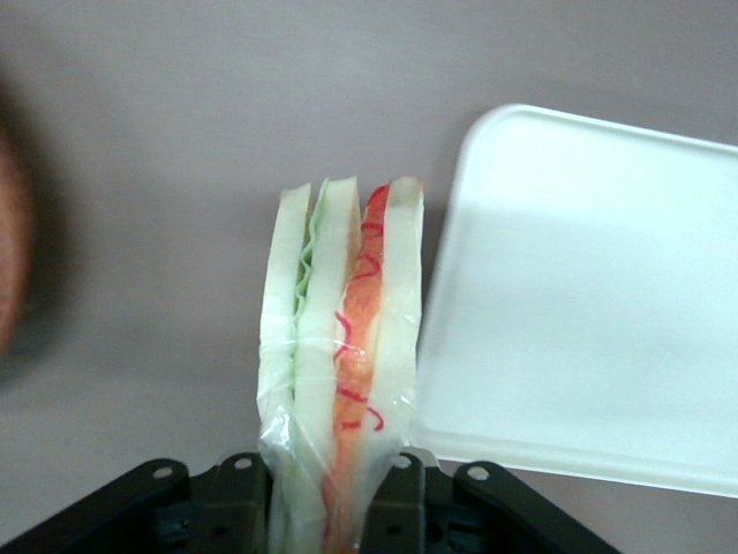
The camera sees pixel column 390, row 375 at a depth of 12.3 centimetres.
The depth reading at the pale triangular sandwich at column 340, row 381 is 12.1 centimetres.
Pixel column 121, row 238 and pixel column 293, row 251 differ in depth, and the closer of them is pixel column 293, row 251.
